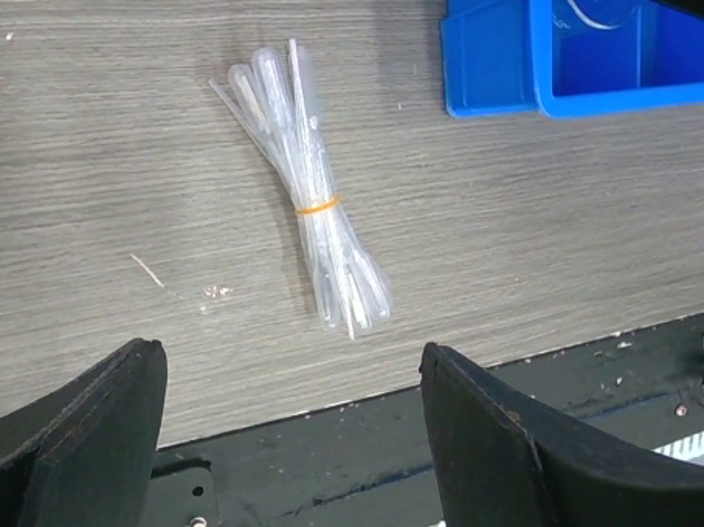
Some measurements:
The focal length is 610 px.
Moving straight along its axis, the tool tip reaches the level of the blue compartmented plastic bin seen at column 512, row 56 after 19.0 cm.
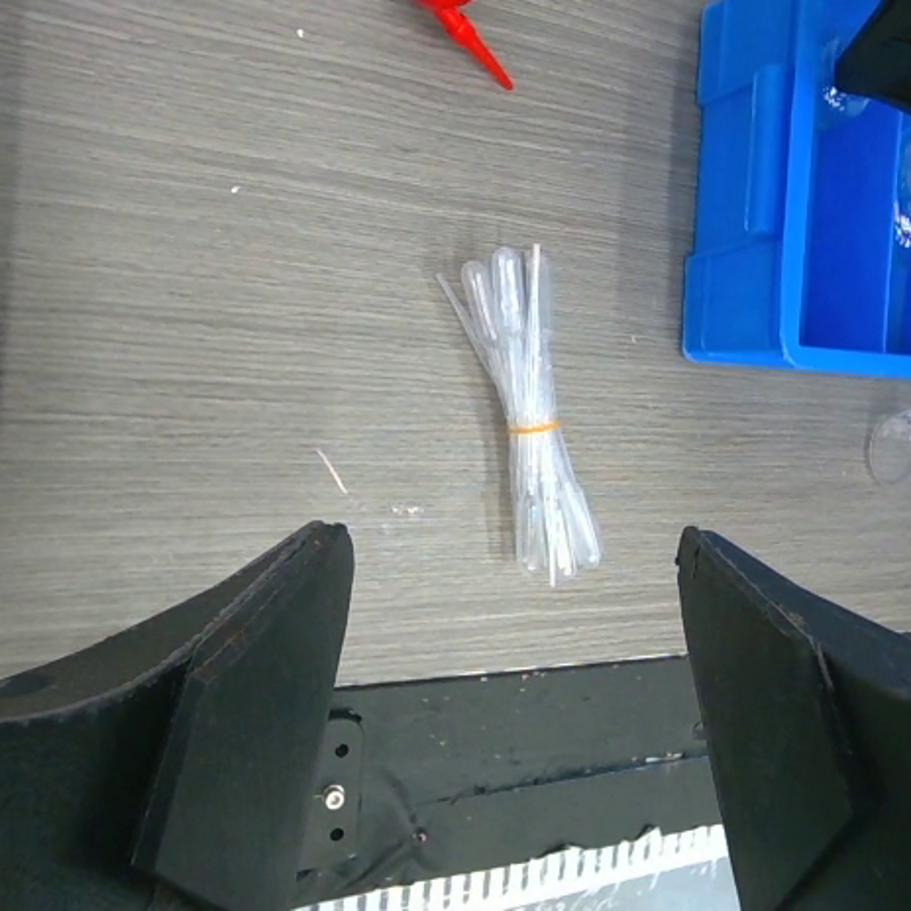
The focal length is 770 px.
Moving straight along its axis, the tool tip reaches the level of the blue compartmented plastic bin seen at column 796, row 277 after 19.2 cm.
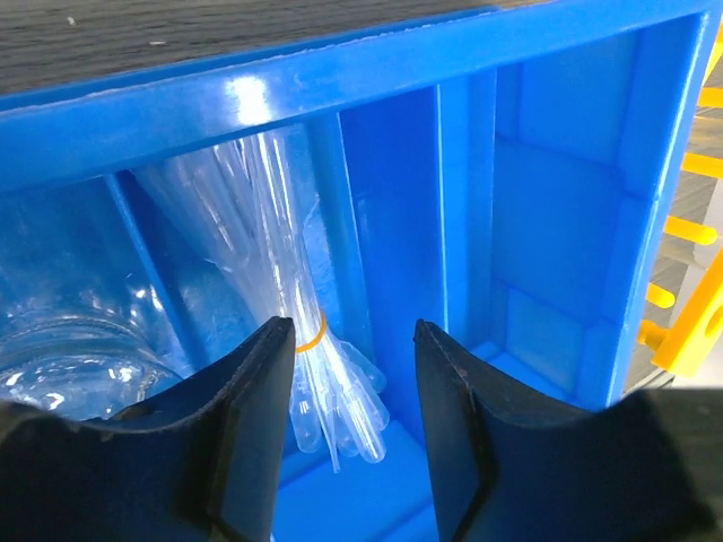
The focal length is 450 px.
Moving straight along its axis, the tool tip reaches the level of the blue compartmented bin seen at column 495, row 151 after 10.2 cm.
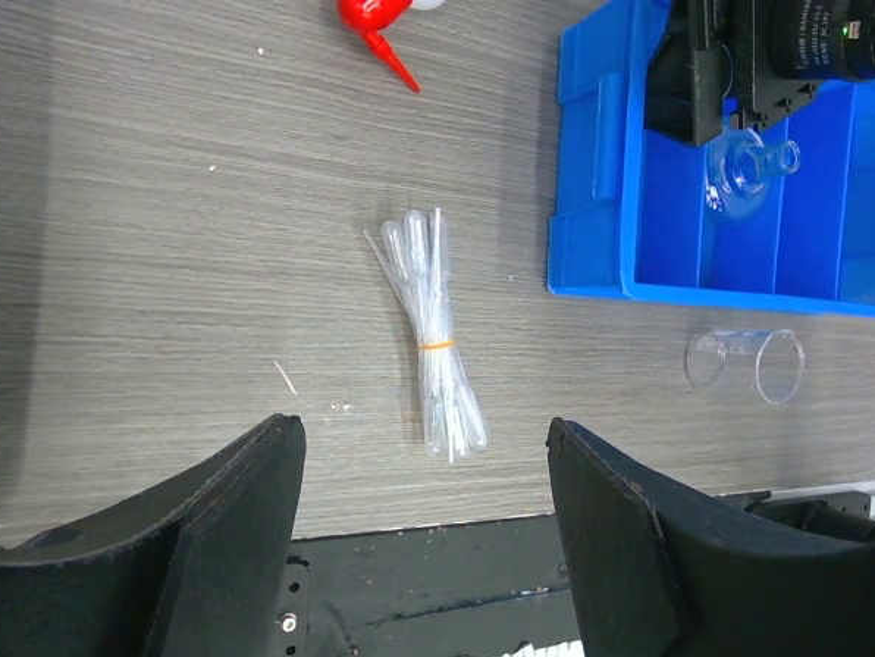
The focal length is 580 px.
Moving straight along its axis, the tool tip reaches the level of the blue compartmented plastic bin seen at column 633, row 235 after 19.1 cm.
